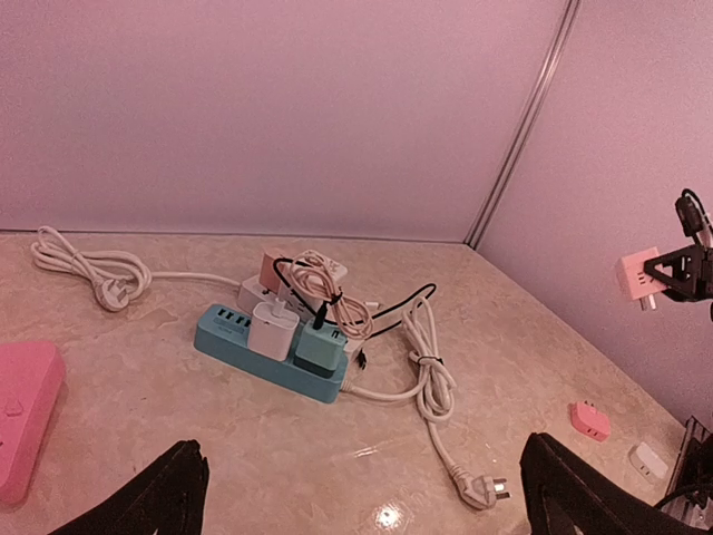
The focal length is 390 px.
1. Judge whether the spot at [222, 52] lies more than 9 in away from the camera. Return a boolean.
True
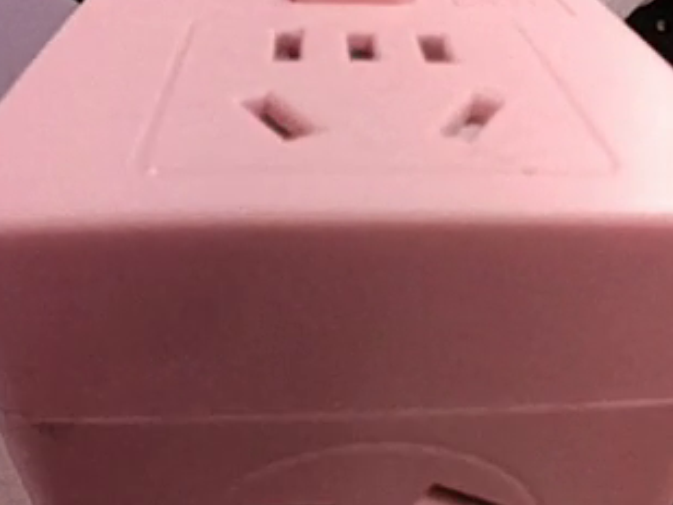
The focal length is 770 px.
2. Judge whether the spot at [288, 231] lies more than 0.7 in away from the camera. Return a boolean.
True
